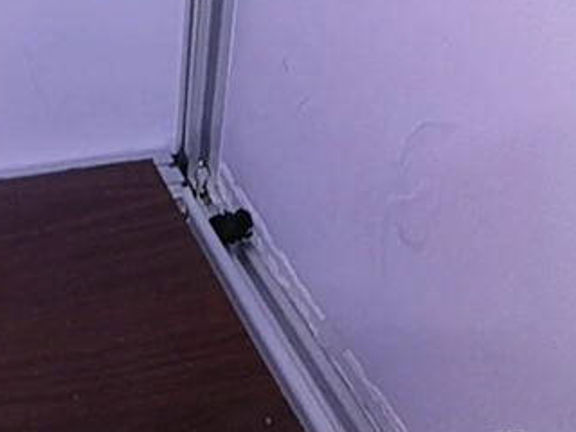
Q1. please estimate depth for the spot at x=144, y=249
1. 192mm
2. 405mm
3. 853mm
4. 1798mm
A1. 2

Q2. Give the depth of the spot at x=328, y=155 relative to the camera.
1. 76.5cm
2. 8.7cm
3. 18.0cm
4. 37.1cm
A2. 4

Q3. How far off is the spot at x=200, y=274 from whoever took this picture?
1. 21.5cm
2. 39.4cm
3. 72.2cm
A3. 2

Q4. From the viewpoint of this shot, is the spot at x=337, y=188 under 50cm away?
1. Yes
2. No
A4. 1

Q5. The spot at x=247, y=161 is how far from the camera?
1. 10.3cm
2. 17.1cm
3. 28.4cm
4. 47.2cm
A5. 4

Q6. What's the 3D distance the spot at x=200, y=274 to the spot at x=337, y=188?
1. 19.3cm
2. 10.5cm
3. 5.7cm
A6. 2

